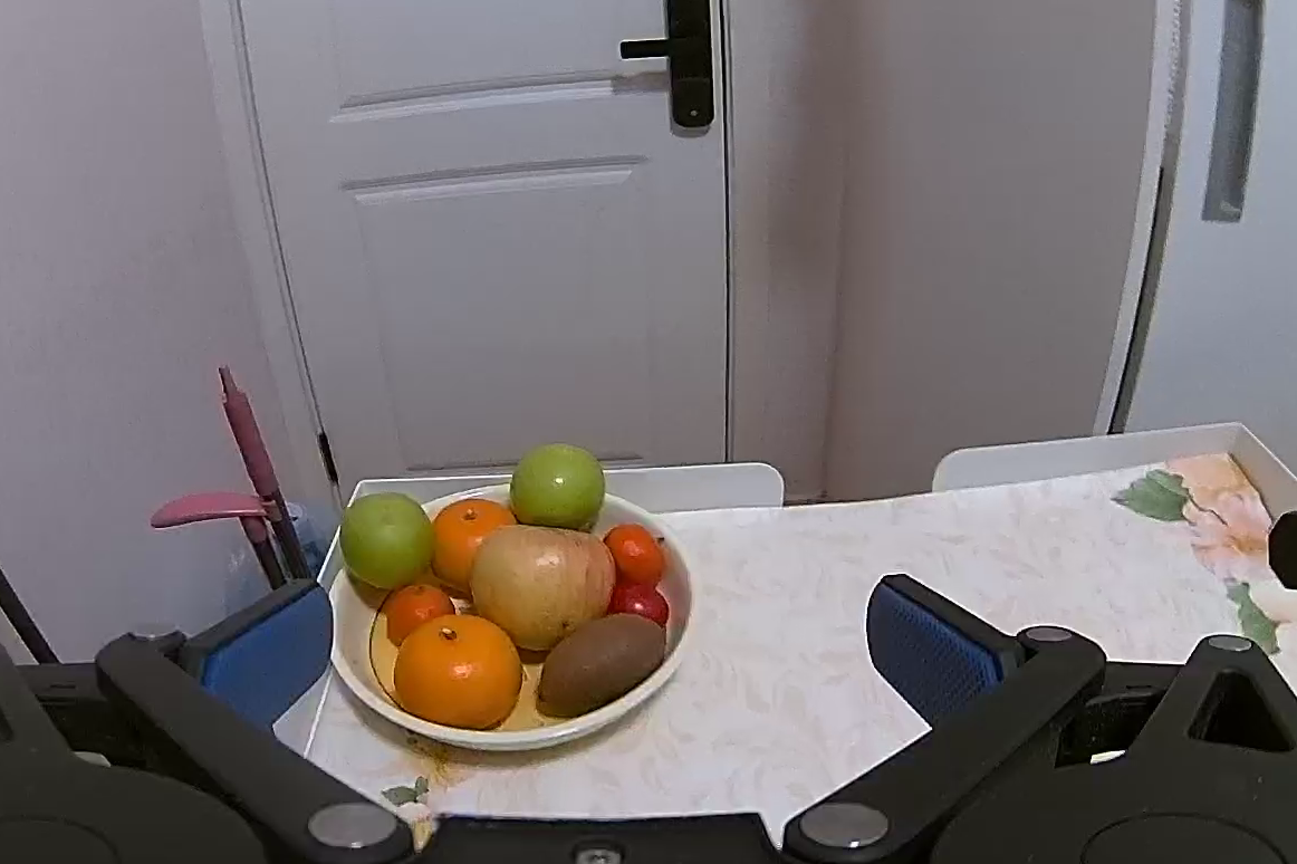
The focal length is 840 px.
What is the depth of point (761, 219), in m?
1.340
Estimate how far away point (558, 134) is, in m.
1.276
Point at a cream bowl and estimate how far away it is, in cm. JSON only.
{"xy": [675, 634], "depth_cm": 42.4}
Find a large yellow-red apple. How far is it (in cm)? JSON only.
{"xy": [541, 584], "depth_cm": 40.2}
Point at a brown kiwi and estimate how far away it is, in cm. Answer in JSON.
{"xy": [603, 662], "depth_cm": 37.9}
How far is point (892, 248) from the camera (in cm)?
110.4
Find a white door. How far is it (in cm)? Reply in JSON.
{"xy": [489, 126], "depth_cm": 126.9}
